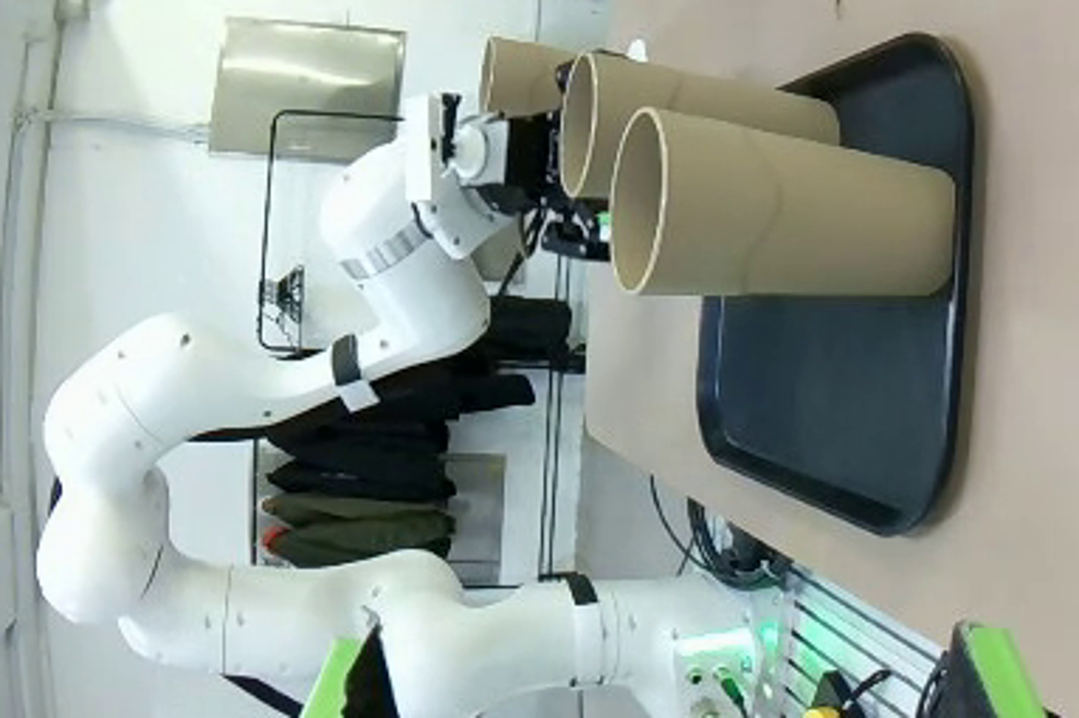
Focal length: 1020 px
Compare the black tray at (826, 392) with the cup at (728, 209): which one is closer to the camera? The cup, it seems.
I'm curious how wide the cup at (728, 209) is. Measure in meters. My estimate is 0.072 m.
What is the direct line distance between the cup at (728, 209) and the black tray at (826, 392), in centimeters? It's about 21.4 cm.
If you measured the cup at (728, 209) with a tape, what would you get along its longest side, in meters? 0.168 m, roughly.
